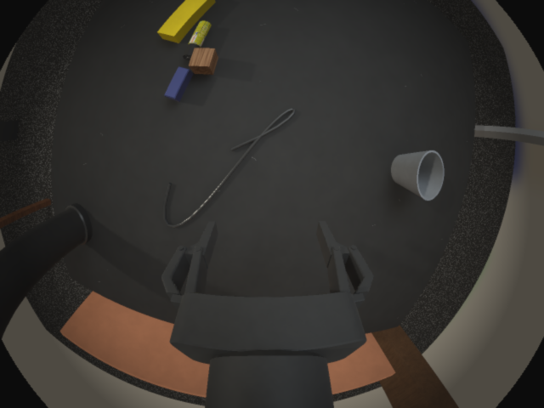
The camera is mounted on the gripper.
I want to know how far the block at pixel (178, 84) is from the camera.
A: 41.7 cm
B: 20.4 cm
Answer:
B
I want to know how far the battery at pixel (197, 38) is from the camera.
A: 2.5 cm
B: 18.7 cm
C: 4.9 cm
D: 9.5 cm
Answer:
B
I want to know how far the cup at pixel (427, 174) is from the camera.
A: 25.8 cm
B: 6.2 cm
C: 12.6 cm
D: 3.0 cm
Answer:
A
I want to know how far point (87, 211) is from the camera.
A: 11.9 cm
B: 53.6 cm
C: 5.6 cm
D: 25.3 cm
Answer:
D
